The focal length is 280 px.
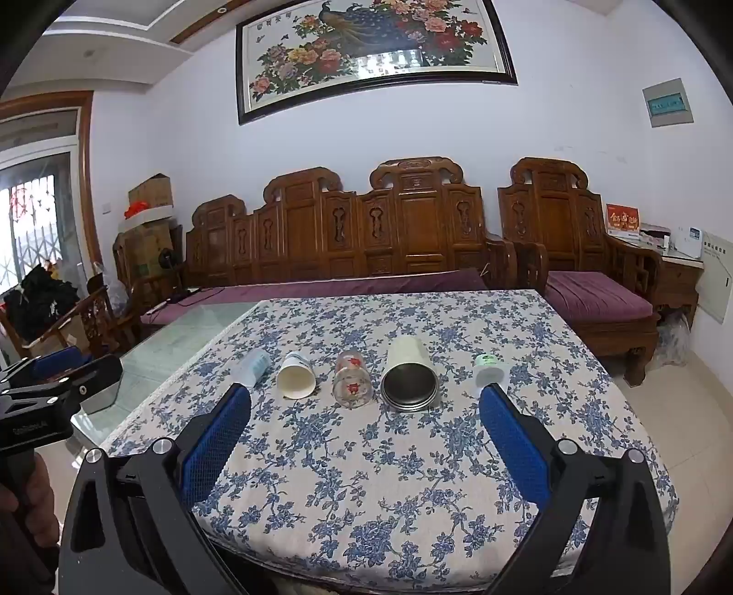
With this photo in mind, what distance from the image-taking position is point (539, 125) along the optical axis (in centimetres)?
116.2

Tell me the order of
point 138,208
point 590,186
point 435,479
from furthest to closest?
point 138,208 > point 590,186 > point 435,479

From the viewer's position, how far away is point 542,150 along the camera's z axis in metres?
1.218

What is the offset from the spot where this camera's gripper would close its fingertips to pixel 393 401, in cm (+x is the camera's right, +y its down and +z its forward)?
(4.4, 11.1, 30.3)

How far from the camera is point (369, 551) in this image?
8.64 inches

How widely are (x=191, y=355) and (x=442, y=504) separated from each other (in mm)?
730

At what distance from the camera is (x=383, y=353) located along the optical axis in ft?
1.991

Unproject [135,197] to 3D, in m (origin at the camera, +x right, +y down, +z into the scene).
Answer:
(-1.950, -0.939, 1.658)

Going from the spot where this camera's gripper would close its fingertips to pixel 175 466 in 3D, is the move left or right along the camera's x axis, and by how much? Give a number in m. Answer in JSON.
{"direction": "left", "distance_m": 0.054}

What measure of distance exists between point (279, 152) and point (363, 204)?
0.690 meters

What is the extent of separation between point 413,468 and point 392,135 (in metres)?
1.625

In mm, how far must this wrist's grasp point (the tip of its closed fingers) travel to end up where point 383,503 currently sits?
249

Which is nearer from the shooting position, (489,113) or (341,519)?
(341,519)

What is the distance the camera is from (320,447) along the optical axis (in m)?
0.378

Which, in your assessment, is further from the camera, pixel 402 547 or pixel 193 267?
pixel 193 267

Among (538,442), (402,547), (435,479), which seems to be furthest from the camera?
(435,479)

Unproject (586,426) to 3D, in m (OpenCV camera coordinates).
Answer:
(0.342, 0.183, 0.307)

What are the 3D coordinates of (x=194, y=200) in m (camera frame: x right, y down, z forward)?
(-1.355, -0.860, 1.823)

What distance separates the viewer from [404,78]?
4.069 feet

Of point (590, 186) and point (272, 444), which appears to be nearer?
point (272, 444)

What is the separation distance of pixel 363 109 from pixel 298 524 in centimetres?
182.6

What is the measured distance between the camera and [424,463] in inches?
13.01

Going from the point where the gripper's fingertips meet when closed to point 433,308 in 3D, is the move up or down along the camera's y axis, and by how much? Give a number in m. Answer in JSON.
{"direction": "up", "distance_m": 0.036}

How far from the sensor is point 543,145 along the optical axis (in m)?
1.202

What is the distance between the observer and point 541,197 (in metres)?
1.272

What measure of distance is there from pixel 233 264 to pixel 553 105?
2378 mm

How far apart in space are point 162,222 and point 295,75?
4.874ft
